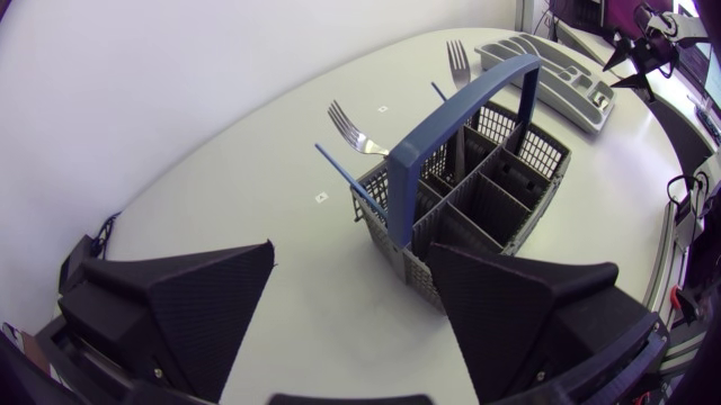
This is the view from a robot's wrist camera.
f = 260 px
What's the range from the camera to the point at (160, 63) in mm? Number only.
413
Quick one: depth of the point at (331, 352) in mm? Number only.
253
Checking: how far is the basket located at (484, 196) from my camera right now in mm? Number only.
242
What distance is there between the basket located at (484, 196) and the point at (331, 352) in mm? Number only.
247
